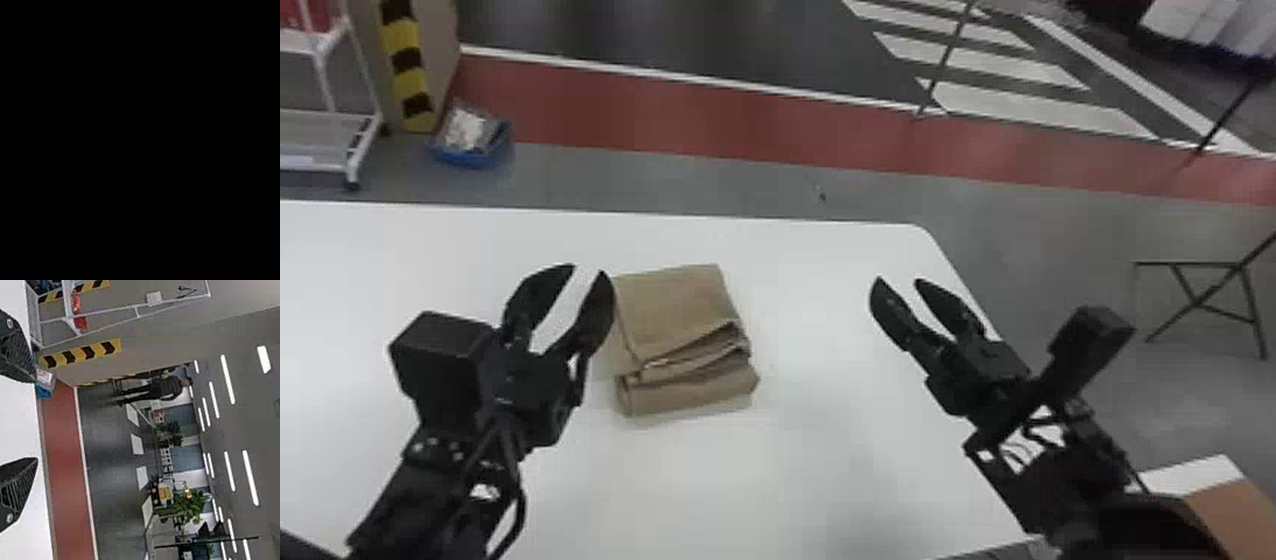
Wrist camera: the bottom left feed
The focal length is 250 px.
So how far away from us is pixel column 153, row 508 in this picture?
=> 832 cm
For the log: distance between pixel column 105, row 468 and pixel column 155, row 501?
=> 519 cm
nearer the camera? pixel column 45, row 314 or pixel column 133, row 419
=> Pixel column 45, row 314
